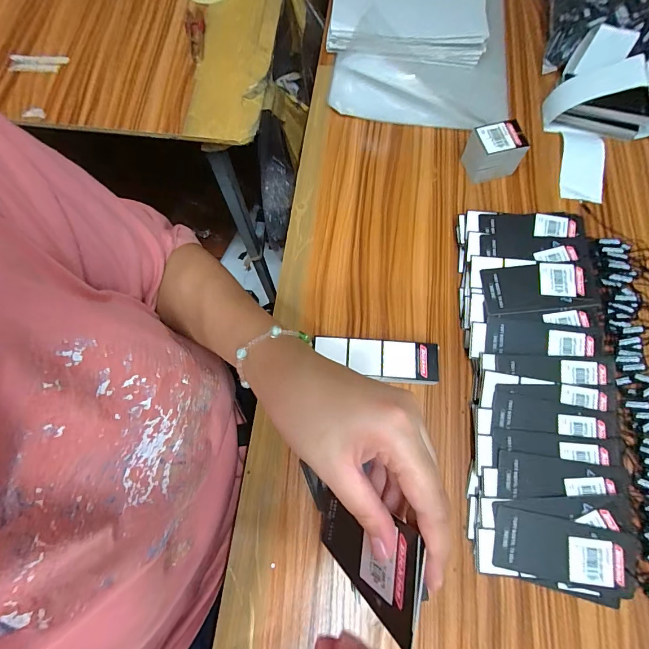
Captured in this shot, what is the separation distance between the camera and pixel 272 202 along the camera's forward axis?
0.654m

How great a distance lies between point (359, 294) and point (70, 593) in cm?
31.2

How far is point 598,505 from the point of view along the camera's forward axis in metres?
0.296

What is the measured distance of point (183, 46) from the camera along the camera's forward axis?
0.490 m

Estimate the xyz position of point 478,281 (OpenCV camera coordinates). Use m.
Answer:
(0.159, -0.045, 0.363)

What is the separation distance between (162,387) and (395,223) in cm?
30.3

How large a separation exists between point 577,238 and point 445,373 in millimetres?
200

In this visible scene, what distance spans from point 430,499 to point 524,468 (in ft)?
0.688

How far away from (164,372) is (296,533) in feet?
0.604

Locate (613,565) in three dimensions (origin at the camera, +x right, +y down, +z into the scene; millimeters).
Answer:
(234, 195, 284)

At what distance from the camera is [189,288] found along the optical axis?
0.280m

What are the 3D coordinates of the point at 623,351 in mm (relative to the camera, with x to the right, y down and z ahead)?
(303, 28, 355)

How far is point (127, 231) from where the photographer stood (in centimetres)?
26.2

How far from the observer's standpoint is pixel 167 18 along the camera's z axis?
504mm

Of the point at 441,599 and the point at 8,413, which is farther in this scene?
the point at 441,599

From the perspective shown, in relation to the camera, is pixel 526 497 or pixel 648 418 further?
pixel 648 418

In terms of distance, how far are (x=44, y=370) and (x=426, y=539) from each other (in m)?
0.200

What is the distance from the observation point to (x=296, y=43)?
0.632 meters

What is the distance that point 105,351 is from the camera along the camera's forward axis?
0.205 metres

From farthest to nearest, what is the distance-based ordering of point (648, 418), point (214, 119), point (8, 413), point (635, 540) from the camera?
point (214, 119)
point (648, 418)
point (635, 540)
point (8, 413)

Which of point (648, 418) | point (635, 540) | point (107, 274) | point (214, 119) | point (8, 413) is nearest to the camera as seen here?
point (8, 413)

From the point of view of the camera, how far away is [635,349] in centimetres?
35.5

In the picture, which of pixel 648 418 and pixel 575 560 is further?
pixel 648 418
